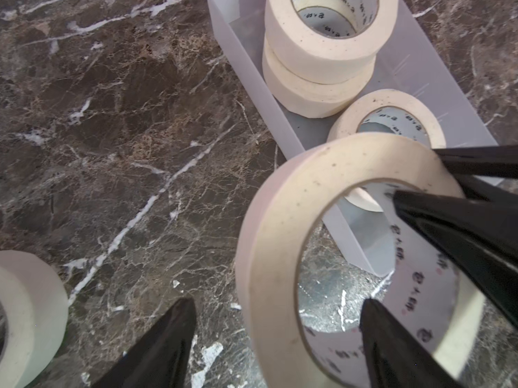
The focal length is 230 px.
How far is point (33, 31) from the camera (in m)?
0.24
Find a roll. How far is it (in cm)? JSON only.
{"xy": [325, 46], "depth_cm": 19.2}
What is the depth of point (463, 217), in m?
0.08
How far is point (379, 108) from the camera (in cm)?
23.2
